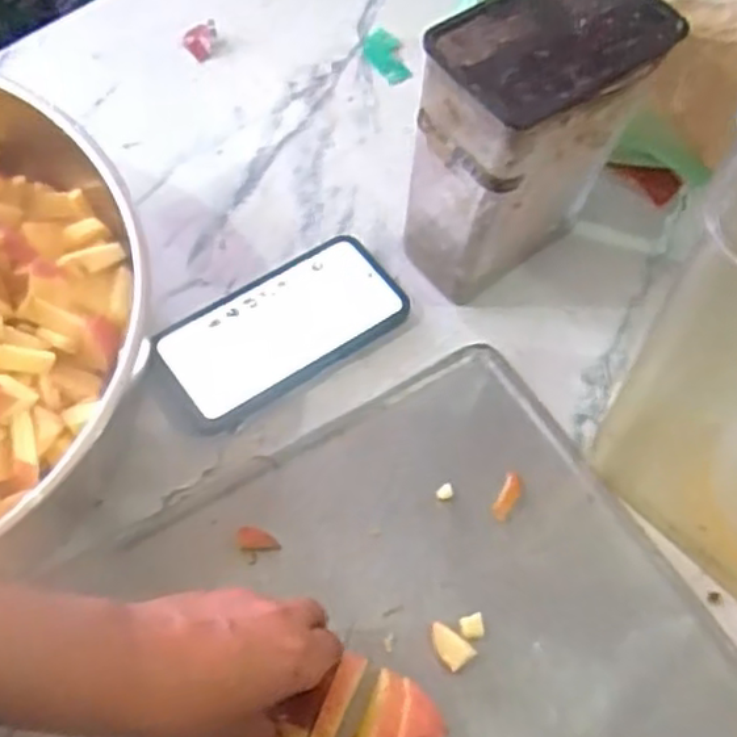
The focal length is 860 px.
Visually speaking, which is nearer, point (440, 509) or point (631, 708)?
point (631, 708)

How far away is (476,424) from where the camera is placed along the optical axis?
558 millimetres

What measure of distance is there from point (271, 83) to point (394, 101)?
100mm

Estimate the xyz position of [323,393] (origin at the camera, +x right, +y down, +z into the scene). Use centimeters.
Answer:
(-2.9, 1.7, 56.3)

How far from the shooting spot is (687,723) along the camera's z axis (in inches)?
18.54

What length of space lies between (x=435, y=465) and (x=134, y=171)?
12.79 inches

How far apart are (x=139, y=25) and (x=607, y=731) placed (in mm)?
633

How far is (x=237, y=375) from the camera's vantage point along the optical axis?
0.563m

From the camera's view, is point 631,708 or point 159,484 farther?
point 159,484

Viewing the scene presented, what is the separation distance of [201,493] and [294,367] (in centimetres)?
10.4

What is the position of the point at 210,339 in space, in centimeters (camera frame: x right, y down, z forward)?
(-10.4, -1.9, 57.3)

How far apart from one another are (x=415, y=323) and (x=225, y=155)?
0.691 feet

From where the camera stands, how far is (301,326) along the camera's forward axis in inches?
23.00

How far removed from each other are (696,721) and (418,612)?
0.166 metres

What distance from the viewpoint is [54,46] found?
716 millimetres

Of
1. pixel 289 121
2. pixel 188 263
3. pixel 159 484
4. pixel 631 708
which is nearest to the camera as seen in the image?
pixel 631 708

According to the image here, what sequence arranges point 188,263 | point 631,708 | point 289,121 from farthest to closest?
point 289,121 → point 188,263 → point 631,708

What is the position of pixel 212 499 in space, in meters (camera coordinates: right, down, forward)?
(-0.095, 0.080, 0.523)

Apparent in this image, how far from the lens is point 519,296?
2.049 feet

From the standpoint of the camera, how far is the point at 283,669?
1.237 ft

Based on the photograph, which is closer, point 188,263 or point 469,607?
point 469,607

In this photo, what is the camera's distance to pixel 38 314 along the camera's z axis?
0.511 metres

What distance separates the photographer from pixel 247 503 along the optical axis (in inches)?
20.57
